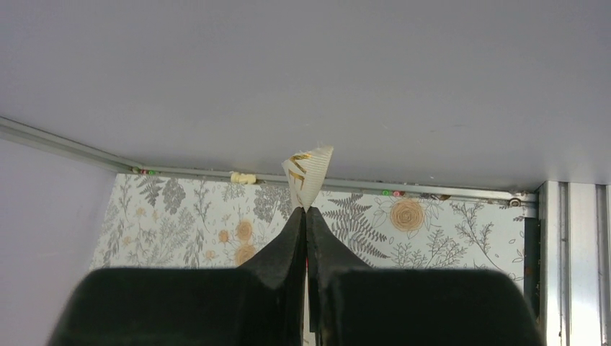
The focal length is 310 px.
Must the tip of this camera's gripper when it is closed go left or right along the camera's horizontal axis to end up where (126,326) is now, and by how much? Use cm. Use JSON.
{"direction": "left", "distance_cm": 1.7}

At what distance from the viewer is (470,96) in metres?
0.20

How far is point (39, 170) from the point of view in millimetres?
541

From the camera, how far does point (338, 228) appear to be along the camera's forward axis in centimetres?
41.2

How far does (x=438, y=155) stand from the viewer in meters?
0.31

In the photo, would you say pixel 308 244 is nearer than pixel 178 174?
Yes

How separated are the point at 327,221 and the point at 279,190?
3.62 inches

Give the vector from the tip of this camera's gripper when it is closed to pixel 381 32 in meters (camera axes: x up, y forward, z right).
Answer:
(0.094, 0.013, 0.039)

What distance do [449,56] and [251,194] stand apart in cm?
36.6

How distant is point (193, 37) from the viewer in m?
0.20

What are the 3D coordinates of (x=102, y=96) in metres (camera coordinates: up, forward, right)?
(0.083, 0.318, -0.212)

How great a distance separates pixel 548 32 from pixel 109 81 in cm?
32.4

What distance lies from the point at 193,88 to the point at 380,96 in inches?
6.14

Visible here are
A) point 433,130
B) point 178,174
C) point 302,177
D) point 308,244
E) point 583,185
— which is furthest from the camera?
point 178,174

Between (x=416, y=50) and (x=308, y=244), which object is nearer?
(x=308, y=244)

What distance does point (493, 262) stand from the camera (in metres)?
0.33

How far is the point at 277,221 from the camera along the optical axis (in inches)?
17.79

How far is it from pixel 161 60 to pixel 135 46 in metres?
0.02

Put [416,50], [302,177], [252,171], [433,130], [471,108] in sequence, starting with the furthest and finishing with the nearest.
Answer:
[252,171], [433,130], [471,108], [416,50], [302,177]

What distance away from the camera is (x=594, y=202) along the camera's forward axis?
0.31 metres

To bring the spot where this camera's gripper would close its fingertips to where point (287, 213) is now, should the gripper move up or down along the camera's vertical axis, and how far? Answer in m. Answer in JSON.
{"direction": "down", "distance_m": 0.034}

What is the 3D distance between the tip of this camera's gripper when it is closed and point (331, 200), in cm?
28.0

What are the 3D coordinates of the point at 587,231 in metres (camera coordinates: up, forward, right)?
(-0.055, 0.305, 0.277)

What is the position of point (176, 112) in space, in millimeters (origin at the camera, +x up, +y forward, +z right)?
(67, 328, -139)

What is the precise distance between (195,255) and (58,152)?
333 mm

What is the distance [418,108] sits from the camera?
0.759ft

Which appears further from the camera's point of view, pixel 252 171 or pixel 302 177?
pixel 252 171
